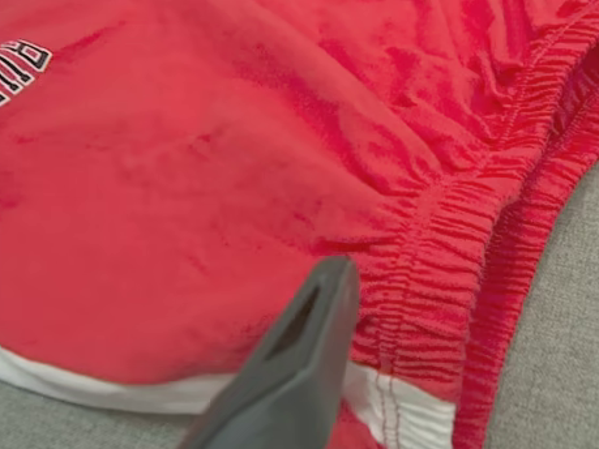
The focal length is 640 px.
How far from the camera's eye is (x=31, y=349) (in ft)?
0.62

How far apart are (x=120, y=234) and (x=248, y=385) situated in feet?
0.43

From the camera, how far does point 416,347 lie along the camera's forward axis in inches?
5.14

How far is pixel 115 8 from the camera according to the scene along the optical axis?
0.29 metres

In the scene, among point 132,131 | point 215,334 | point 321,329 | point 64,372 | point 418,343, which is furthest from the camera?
point 132,131

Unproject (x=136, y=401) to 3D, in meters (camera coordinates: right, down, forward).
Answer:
(-0.040, 0.046, 0.182)

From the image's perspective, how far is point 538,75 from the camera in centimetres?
18.5

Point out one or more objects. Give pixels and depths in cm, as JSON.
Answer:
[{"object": "elastic waistband", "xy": [473, 277], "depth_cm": 13.0}]

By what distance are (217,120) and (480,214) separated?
0.10m

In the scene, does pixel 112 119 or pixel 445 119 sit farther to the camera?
pixel 112 119

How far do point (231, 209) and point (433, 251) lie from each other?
0.07 m

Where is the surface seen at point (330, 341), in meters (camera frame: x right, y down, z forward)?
(0.005, 0.016, 0.089)

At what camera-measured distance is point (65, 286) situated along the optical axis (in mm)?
199

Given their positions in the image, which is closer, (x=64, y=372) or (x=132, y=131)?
(x=64, y=372)

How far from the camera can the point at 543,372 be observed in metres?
0.16

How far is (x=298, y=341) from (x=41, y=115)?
0.19 metres

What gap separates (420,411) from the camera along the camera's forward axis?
13.2 centimetres

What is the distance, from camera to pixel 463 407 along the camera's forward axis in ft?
0.49
